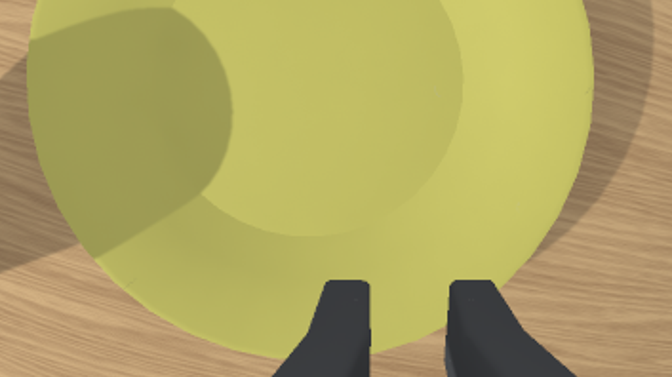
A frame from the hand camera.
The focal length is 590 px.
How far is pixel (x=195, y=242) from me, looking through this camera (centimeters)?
About 22.5 centimeters.
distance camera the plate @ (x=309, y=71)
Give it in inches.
About 8.4 inches from the camera.
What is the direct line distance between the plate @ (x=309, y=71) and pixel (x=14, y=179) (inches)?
approx 5.4 inches
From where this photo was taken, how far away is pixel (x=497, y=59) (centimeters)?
20.5 centimeters from the camera.
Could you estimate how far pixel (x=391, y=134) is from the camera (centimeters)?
It's 21.9 centimeters away.
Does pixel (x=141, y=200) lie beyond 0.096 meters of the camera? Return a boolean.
True
